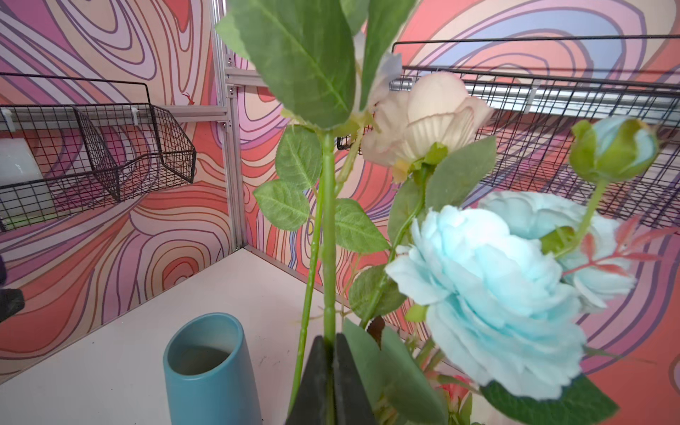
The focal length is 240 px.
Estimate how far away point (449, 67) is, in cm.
37.5
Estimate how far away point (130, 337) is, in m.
0.465
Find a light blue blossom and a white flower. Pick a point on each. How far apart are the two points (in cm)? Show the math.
Light blue blossom: pixel (501, 310), depth ≈ 8.0 cm
White flower: pixel (426, 115), depth ≈ 15.2 cm
Gap across the image ≈ 8.9 cm
Depth gap = 15.2 - 8.0 = 7.2 cm
Total distance = sqrt(gap across the image^2 + depth gap^2) = sqrt(8.9^2 + 7.2^2) = 11.4 cm
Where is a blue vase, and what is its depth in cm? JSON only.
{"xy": [211, 388], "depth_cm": 20.8}
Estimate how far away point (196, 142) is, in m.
0.607
